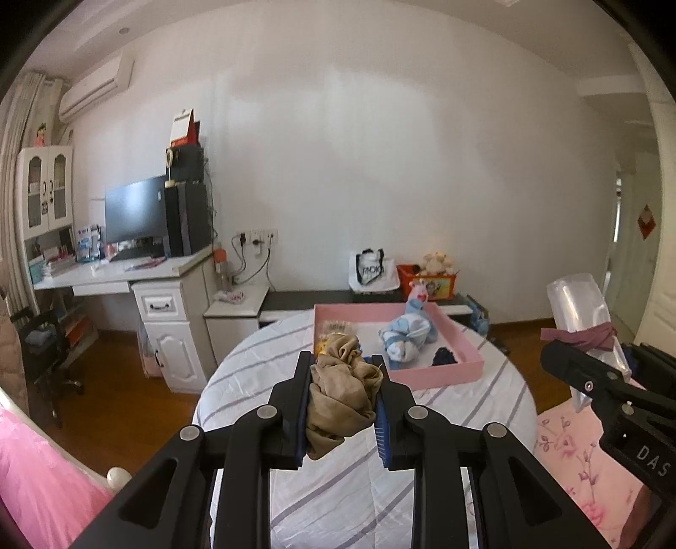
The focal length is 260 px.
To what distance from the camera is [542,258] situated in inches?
77.13

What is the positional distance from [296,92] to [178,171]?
38.52 inches

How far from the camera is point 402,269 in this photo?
1880 millimetres

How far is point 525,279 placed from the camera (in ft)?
6.692

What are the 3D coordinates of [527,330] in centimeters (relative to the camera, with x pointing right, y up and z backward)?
(182.8, -30.5, -204.7)

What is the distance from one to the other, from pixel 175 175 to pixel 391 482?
1.933m

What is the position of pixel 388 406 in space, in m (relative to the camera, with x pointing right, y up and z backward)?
(0.019, -0.037, -0.085)

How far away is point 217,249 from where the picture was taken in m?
1.815

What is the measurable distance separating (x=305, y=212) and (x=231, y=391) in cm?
156.8

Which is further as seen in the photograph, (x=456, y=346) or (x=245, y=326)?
(x=245, y=326)

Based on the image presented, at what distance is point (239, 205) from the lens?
1.778 meters

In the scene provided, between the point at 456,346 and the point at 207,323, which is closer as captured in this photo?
the point at 456,346

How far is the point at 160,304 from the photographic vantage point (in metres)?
1.381

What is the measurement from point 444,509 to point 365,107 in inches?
80.08

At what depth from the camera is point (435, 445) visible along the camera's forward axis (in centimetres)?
6.2

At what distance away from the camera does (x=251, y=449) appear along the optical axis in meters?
0.061

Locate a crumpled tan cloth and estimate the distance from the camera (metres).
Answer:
[342, 397], 0.087 metres

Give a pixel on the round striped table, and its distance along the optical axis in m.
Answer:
[338, 485], 0.280 m
